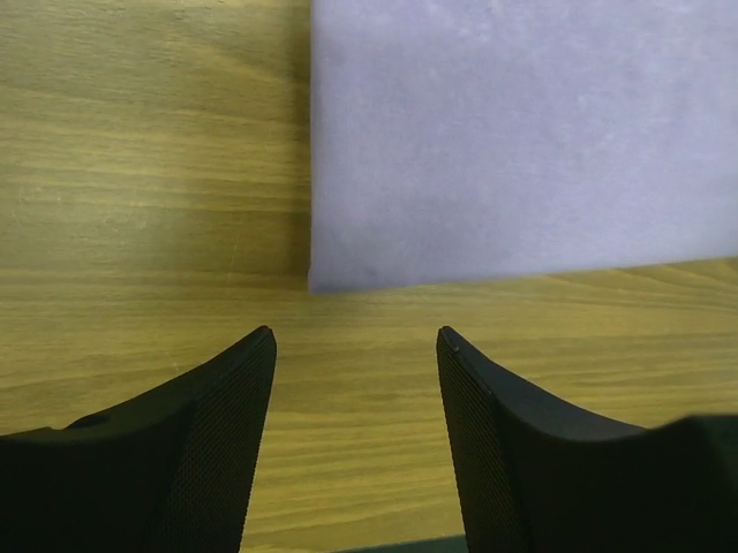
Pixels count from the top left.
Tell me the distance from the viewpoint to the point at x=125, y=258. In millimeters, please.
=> 151
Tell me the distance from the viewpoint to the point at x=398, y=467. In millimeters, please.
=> 230
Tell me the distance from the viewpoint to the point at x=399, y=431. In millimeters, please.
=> 219
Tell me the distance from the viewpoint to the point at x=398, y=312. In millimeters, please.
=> 188
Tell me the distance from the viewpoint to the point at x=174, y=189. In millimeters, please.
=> 145
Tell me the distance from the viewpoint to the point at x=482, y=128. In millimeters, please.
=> 160
